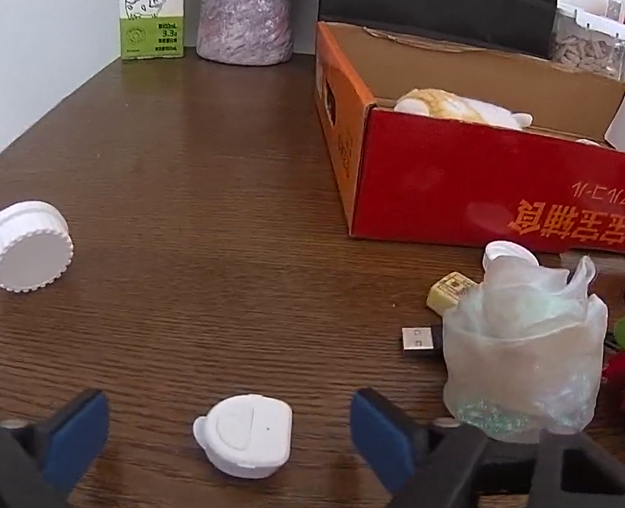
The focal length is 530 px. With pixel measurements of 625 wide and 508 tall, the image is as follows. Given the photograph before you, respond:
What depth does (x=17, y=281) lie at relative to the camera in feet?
0.65

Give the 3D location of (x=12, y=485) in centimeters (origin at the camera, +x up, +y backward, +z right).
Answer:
(-3.6, -6.6, -4.5)

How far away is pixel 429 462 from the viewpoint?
86 millimetres

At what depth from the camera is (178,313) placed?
0.691 feet

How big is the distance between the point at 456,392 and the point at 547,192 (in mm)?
143

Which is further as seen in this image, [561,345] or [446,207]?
[446,207]

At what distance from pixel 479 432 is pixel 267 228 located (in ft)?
0.62

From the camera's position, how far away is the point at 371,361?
20.2cm

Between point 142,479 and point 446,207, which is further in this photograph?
point 446,207

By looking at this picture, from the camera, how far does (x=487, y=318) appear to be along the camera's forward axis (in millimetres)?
157

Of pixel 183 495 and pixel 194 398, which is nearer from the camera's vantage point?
pixel 183 495

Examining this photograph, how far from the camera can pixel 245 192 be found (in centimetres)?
30.1

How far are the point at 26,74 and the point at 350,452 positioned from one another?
71.2 centimetres

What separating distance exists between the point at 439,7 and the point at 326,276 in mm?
394

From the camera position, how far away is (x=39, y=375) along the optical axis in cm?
17.2

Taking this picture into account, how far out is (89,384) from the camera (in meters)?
0.17

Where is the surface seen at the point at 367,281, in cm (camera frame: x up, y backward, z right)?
(-1.3, -24.4, 2.6)

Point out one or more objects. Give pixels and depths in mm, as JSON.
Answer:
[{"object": "small white flip-top lid", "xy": [243, 434], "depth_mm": 152}, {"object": "white ribbed jar lid", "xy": [27, 248], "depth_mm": 191}]
